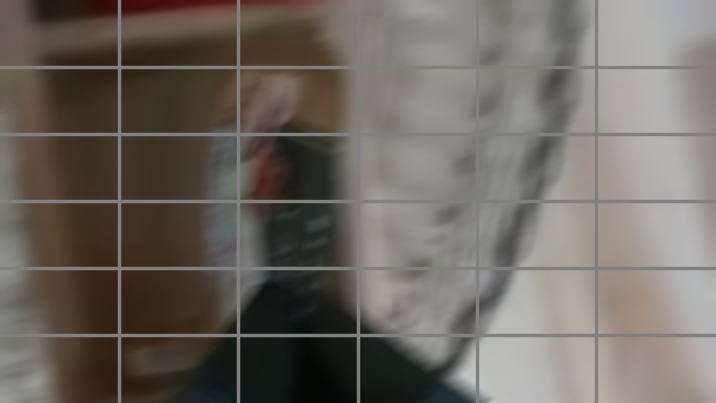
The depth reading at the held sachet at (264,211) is 12.9 centimetres.
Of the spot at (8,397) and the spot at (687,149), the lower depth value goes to the spot at (8,397).
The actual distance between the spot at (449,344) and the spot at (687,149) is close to 10.3 centimetres.
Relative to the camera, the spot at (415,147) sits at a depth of 23.1 centimetres.
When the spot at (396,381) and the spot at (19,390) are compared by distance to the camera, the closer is the spot at (396,381).
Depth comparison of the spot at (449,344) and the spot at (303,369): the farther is the spot at (449,344).
